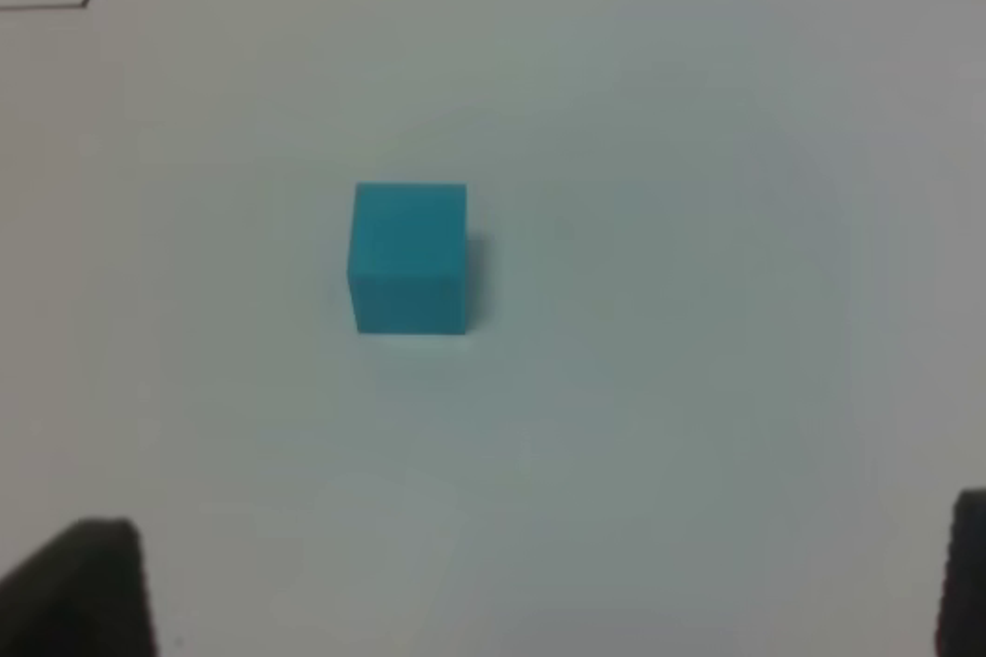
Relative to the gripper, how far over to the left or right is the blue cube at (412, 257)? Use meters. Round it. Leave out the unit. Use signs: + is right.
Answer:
-0.03
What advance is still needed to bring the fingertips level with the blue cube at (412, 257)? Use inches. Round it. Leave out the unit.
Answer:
9
